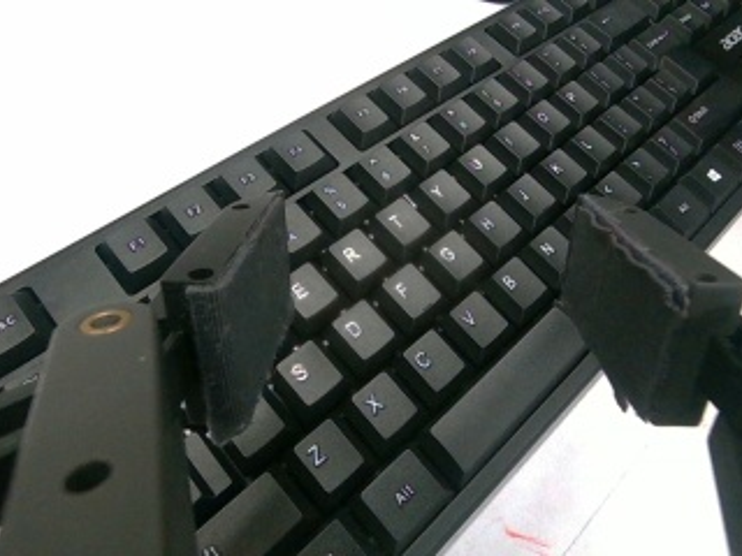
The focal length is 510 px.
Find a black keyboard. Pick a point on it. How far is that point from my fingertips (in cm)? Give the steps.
Where the fingertips would meet: pixel (416, 256), depth ≈ 10.8 cm
Black keyboard: pixel (624, 98), depth ≈ 20.0 cm
Forward = object depth − fingertip depth = 20.0 − 10.8 = 9.2 cm
Right of the fingertips ≈ 8.7 cm
Down from the fingertips ≈ -6.7 cm
Straight-line distance = √(forward² + right² + down²) = √(9.2² + 8.7² + (-6.7)²) = 14.3 cm
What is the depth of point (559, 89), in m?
0.20
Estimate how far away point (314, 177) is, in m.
0.16
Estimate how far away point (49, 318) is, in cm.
13.3
